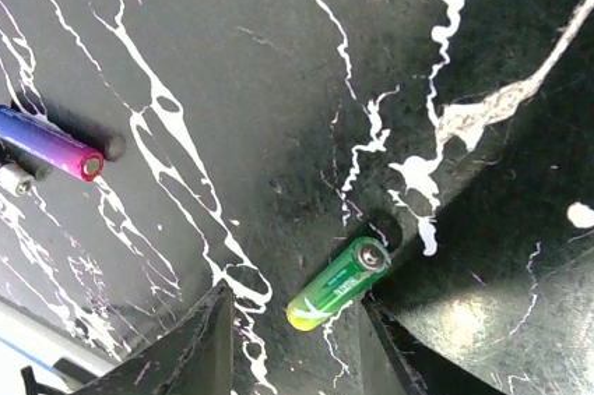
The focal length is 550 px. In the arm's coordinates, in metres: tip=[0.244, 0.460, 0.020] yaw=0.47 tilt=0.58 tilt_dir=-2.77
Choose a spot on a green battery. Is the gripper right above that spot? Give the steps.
Green battery: pixel (362, 264)
Going straight down, the gripper lands at: (304, 313)
Error right in the picture ≈ 0.015 m
Error up in the picture ≈ 0.028 m
Picture right, in the arm's axes = (cos(yaw), sin(yaw)) = (cos(0.47), sin(0.47)) = (0.892, 0.453)
Picture up, in the arm's axes = (-sin(yaw), cos(yaw)) = (-0.453, 0.892)
Move = error right * picture right + error up * picture up = 0.015 * (0.892, 0.453) + 0.028 * (-0.453, 0.892) = (0.001, 0.032) m
New position = tip + move = (0.244, 0.460) + (0.001, 0.032) = (0.245, 0.492) m
Length of the move = sqrt(0.001^2 + 0.032^2) = 0.032 m
Lined up (within 0.02 m)? 0.032 >= 0.02, so no
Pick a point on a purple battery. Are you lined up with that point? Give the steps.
Purple battery: pixel (14, 126)
Going straight down, the gripper lands at: (304, 313)
Error right in the picture ≈ -0.108 m
Error up in the picture ≈ 0.023 m
Picture right, in the arm's axes = (cos(yaw), sin(yaw)) = (cos(0.47), sin(0.47)) = (0.892, 0.453)
Picture up, in the arm's axes = (-sin(yaw), cos(yaw)) = (-0.453, 0.892)
Move = error right * picture right + error up * picture up = -0.108 * (0.892, 0.453) + 0.023 * (-0.453, 0.892) = (-0.107, -0.028) m
New position = tip + move = (0.244, 0.460) + (-0.107, -0.028) = (0.137, 0.432) m
Length of the move = sqrt((-0.107)^2 + (-0.028)^2) = 0.111 m
Lined up (within 0.02 m)? 0.111 >= 0.02, so no
